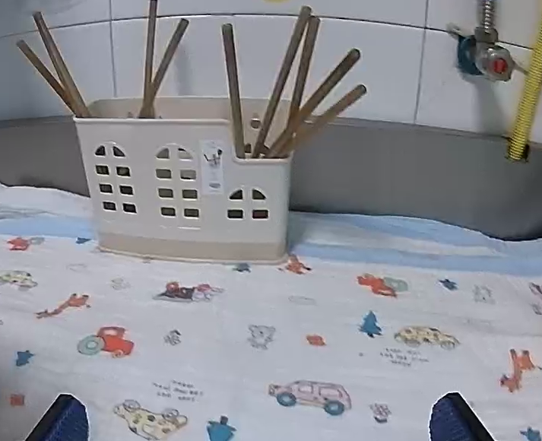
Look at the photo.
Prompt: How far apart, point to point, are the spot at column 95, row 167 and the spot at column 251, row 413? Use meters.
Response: 0.263

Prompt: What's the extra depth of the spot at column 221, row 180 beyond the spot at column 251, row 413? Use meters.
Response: 0.114

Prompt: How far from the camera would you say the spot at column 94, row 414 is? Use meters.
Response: 0.278

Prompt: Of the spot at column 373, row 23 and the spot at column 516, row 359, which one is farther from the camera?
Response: spot at column 373, row 23

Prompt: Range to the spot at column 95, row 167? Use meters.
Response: 0.412

